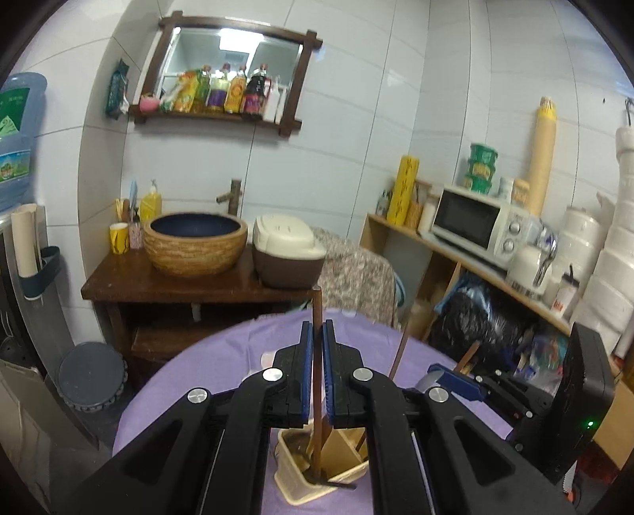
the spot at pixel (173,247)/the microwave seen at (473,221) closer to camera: spot at pixel (173,247)
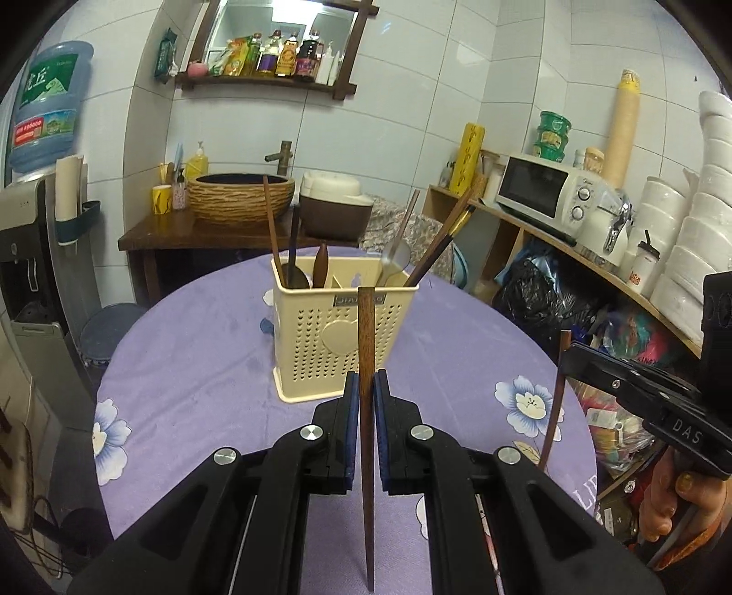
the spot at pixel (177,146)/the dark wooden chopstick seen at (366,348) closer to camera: dark wooden chopstick seen at (366,348)
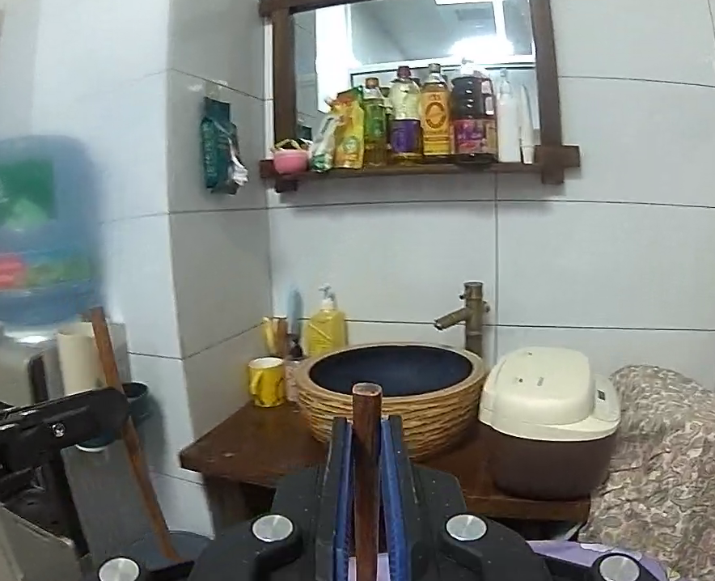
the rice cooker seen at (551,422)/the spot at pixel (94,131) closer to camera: rice cooker seen at (551,422)
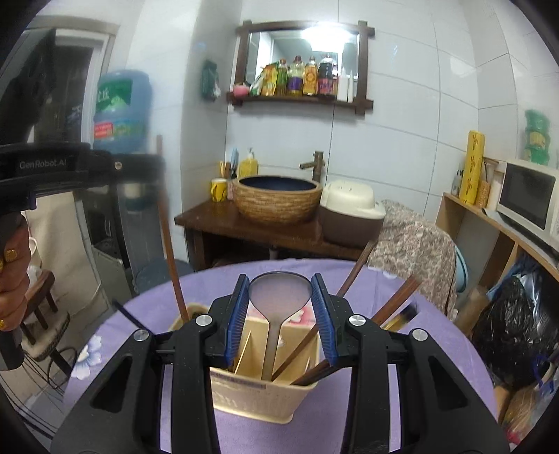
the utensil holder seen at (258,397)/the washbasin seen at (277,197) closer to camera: utensil holder
